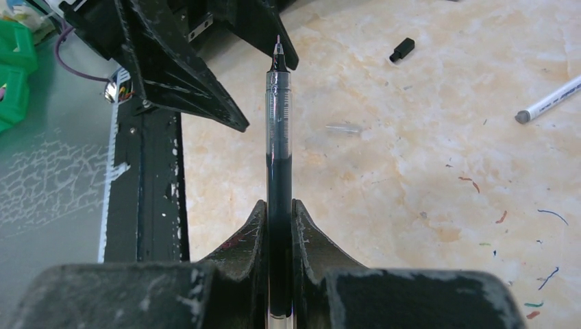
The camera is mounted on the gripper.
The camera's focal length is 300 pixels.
> The spot at (x=297, y=146) is how far from the camera? I need it in cm. Answer in JSON.
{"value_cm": 36.9}
> The spot at (x=325, y=42) is how far from the camera? I need it in cm. Answer in JSON.
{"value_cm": 42.4}
> The spot at (x=253, y=166) is how far from the camera? I need it in cm. Answer in JSON.
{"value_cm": 37.7}
> The spot at (x=19, y=66) is how far from the camera? I need it in cm. Answer in JSON.
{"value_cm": 63.3}
> The spot at (x=340, y=239) is how far from the camera? I need it in cm. Answer in JSON.
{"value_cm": 30.4}
> The spot at (x=154, y=91) is how far from the camera? I need it in cm. Answer in JSON.
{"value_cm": 21.9}
